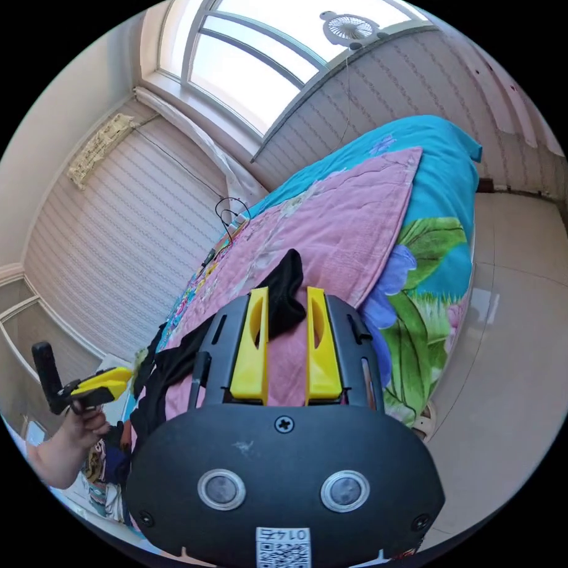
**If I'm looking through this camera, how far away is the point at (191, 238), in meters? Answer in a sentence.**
The point at (191, 238) is at a depth of 1.920 m.

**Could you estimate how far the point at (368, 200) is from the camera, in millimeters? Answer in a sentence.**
The z-distance from the camera to the point at (368, 200) is 259 mm.

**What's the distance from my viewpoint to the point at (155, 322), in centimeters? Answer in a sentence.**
The camera sees the point at (155, 322) at a depth of 175.8 cm.

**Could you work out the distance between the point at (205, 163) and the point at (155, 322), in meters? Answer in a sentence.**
Taking depth into account, the point at (205, 163) and the point at (155, 322) are 2.088 m apart.

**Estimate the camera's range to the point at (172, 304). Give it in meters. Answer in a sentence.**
Relative to the camera, the point at (172, 304) sits at a depth of 1.848 m.

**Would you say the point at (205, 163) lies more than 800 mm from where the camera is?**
Yes

